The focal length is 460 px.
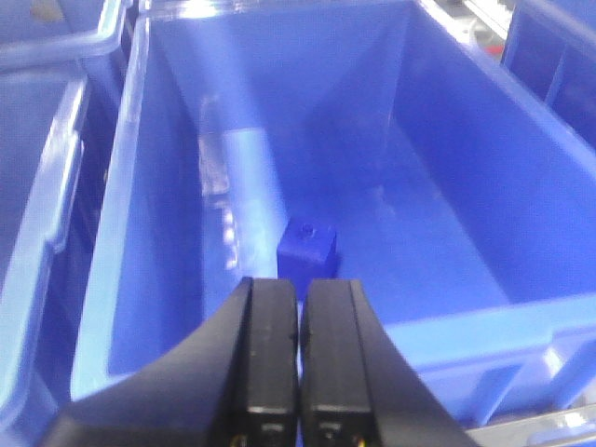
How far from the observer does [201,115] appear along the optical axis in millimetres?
624

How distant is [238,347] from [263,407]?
1.3 cm

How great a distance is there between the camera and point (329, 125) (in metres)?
0.659

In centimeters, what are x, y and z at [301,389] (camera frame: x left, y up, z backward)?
(-0.2, -3.3, -8.1)

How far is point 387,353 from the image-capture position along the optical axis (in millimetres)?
86

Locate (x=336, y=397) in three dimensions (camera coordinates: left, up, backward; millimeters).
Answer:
(-8, -31, -75)

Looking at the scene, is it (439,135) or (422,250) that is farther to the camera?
(439,135)

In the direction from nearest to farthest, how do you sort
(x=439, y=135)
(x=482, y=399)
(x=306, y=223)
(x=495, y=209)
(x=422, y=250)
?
(x=482, y=399)
(x=306, y=223)
(x=495, y=209)
(x=422, y=250)
(x=439, y=135)

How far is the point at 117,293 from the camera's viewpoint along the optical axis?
261 millimetres

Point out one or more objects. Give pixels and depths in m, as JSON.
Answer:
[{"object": "blue bin", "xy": [122, 280], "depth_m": 0.272}]

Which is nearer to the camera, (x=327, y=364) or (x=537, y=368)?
(x=327, y=364)

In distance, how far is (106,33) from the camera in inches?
18.07

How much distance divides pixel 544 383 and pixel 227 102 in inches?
18.63

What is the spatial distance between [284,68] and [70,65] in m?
0.259

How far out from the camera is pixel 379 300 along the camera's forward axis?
440mm

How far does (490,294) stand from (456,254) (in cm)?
5.3

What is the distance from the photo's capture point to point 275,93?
624 millimetres

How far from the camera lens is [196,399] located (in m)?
0.065
